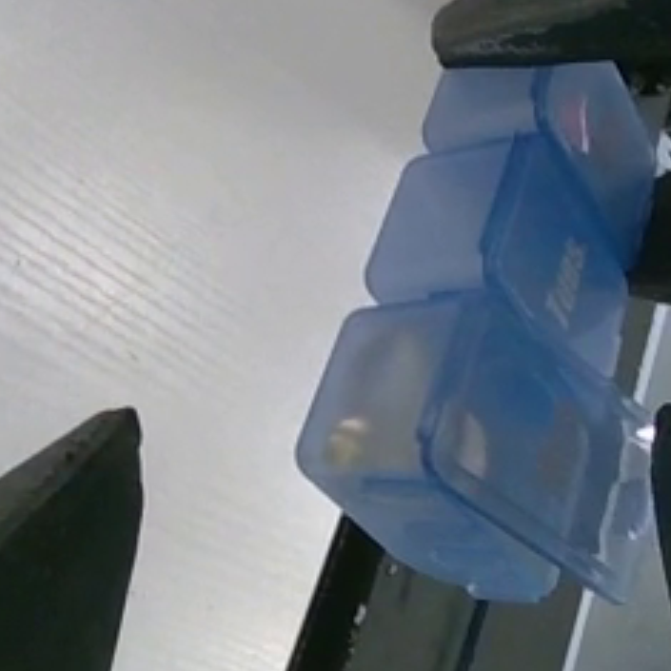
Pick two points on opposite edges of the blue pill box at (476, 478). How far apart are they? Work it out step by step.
Physical span ≈ 3.7 cm
Edges: (434, 574), (541, 334)
Span in the image = √((541 - 434)² + (574 - 334)²) = 263 px
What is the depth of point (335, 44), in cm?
40.8
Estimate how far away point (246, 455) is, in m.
0.373
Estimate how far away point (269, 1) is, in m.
0.387
